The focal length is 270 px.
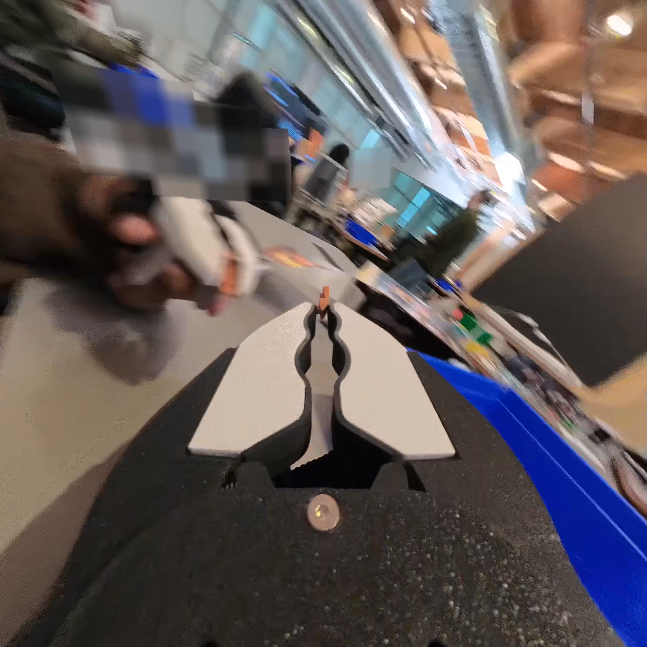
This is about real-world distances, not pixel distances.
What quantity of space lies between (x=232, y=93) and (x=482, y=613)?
10.51 inches

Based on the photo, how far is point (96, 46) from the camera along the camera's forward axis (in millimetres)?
1395

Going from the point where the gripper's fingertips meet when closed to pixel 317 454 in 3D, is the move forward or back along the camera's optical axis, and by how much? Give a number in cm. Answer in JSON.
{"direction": "forward", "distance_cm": 9.0}

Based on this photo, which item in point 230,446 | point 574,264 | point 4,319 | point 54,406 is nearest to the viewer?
point 230,446

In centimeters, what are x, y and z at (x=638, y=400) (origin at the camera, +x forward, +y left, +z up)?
(129.2, -149.9, -36.8)

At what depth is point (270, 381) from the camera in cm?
8.2

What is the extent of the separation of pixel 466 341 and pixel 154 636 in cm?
190.0

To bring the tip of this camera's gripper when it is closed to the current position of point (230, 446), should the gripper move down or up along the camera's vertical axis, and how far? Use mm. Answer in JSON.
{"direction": "down", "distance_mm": 38}

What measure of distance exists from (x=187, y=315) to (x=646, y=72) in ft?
14.219

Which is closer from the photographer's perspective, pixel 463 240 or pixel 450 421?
pixel 450 421

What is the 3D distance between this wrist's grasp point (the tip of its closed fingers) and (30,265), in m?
0.233

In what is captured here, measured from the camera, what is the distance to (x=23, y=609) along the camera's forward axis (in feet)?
0.331

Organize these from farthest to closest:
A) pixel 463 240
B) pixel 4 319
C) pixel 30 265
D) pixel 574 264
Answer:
pixel 463 240 > pixel 574 264 > pixel 30 265 > pixel 4 319

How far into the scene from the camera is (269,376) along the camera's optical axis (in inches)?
3.31

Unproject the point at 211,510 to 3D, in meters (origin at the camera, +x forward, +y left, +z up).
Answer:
(0.050, 0.021, -0.034)

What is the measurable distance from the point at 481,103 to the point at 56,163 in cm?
426.1

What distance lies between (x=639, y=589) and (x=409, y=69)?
243.54 inches

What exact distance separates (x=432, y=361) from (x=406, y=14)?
578.2 cm

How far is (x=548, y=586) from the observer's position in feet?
0.148

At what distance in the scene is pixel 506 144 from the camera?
11.582ft

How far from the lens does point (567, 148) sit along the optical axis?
3.688 meters

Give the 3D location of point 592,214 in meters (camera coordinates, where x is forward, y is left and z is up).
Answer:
(0.560, -0.554, 0.225)

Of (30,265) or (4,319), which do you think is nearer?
(4,319)

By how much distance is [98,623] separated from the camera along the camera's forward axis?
0.124 feet

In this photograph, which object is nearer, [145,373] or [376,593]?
[376,593]

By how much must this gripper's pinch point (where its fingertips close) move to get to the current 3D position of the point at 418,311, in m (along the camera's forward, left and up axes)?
(0.427, -0.201, 0.017)

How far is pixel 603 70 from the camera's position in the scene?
2.632 m
